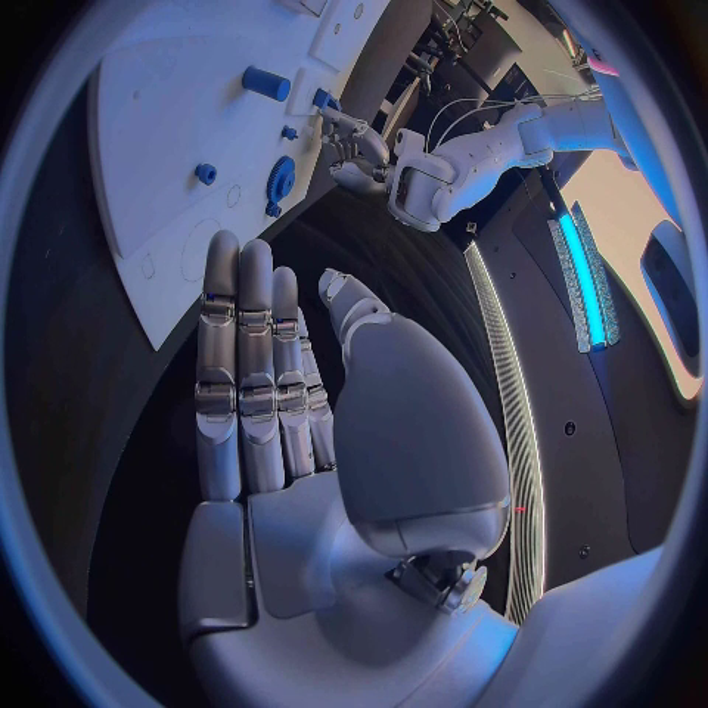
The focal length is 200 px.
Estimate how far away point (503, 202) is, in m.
2.27
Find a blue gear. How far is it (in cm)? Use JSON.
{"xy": [280, 180], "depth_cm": 23.5}
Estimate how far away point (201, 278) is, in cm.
19.6
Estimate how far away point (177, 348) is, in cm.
21.4
